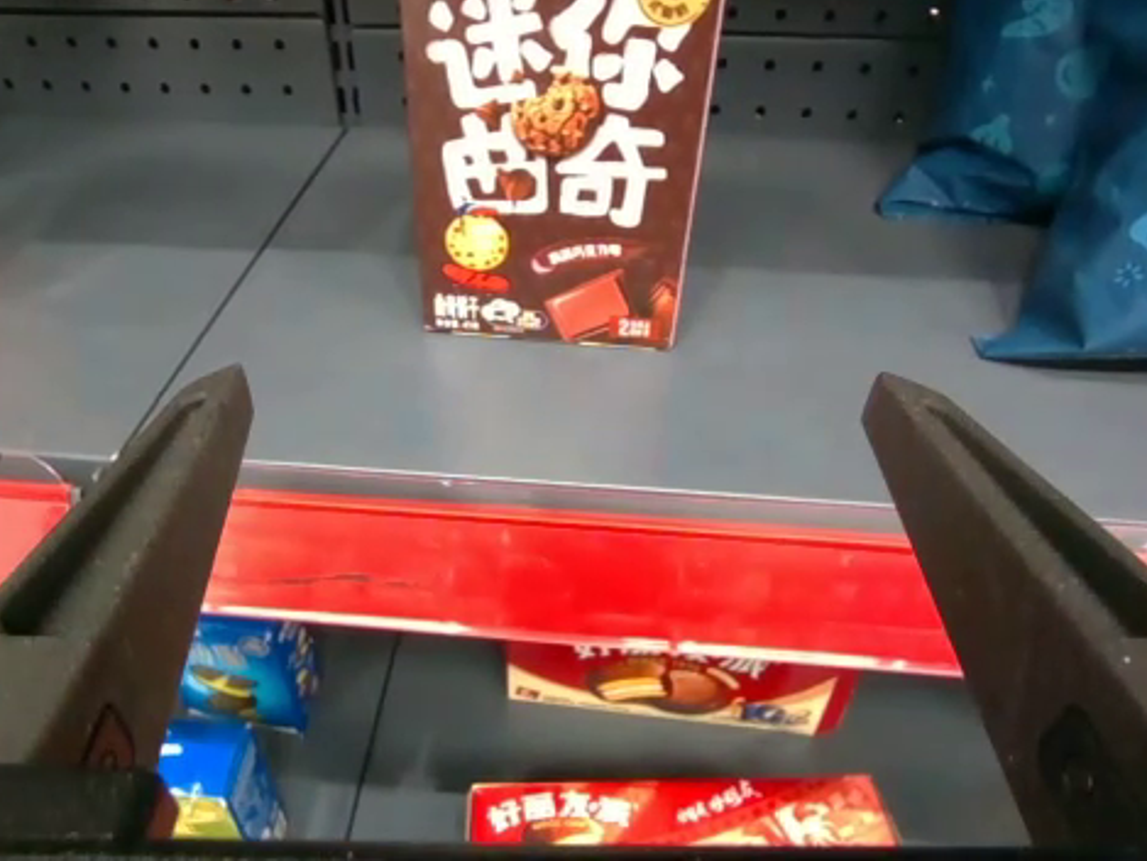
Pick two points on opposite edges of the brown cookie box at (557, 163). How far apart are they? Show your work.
Real span: about 9.0 cm
Edges: (414, 163), (698, 163)
Span in pixels = 698 - 414 = 284 px
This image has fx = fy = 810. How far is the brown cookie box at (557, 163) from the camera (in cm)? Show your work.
Depth = focal length * real span / span in pixels = 810 * 9.0 / 284 = 25.7 cm
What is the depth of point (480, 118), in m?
0.248
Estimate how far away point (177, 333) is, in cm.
30.6
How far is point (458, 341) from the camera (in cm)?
30.3
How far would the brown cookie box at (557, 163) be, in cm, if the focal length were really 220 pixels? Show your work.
Depth = focal length * real span / span in pixels = 220 * 9.0 / 284 = 7.0 cm
